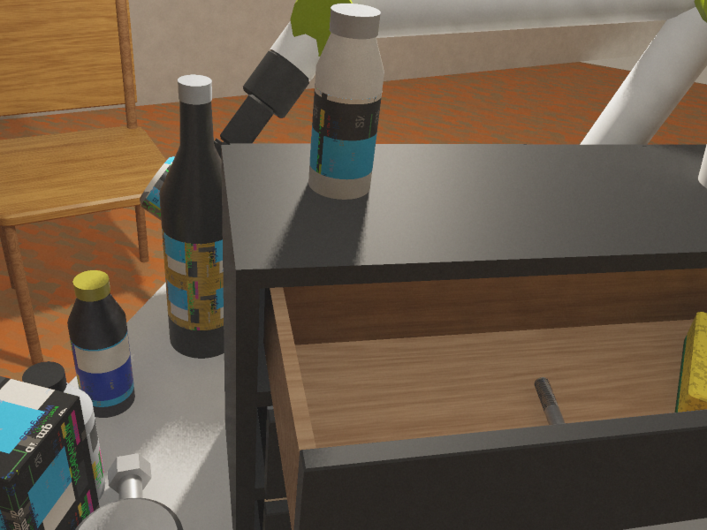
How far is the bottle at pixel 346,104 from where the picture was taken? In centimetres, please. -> It's roughly 41.7 centimeters from the lens.
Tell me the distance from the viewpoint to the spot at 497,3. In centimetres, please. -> About 66.9 centimeters from the camera.
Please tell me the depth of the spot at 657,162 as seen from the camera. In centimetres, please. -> Roughly 56.0 centimeters.
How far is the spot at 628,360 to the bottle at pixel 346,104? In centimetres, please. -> It comes to 27.2 centimeters.
